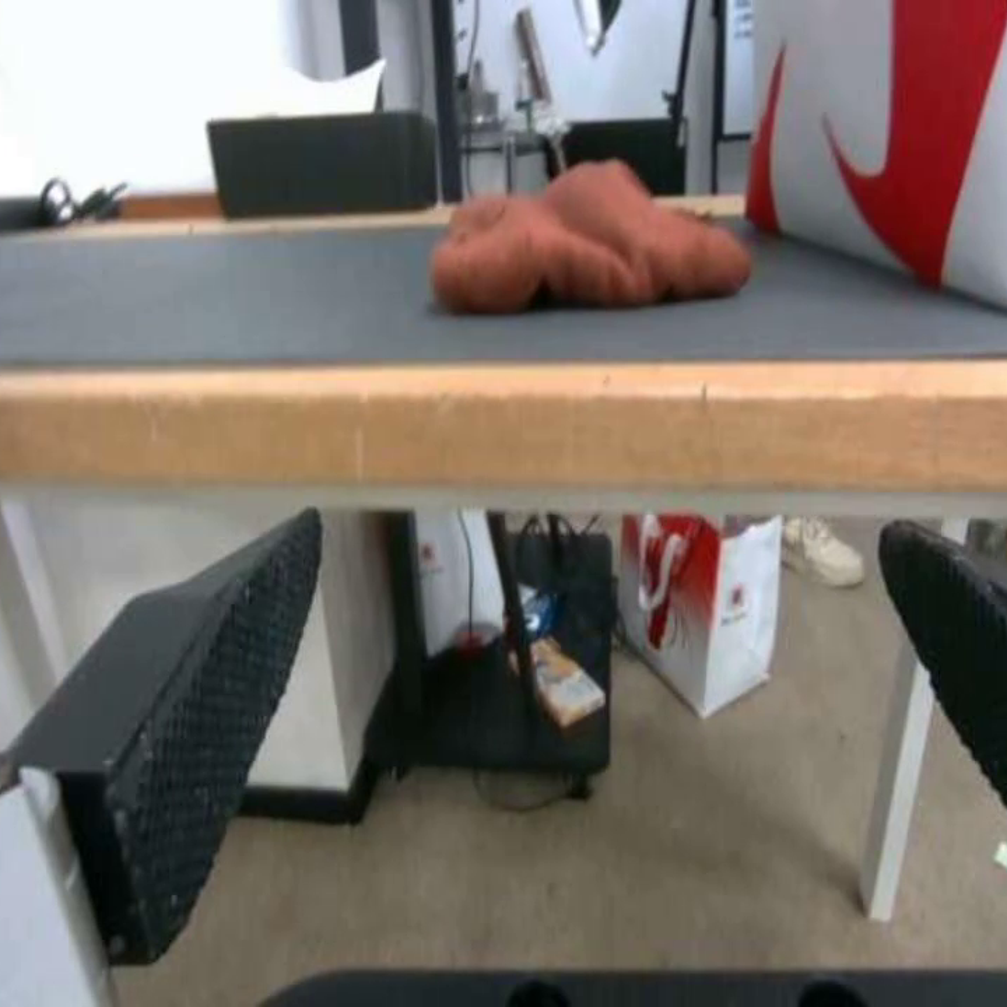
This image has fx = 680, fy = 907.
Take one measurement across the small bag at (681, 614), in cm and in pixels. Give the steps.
True span ≈ 33.7 cm
Edge pixels: (622, 613), (777, 618)
Span in the image = √((777 − 622)² + (618 − 613)²) = 155 px
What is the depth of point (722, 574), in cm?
127.1
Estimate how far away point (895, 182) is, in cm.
30.3
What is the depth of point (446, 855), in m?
1.119
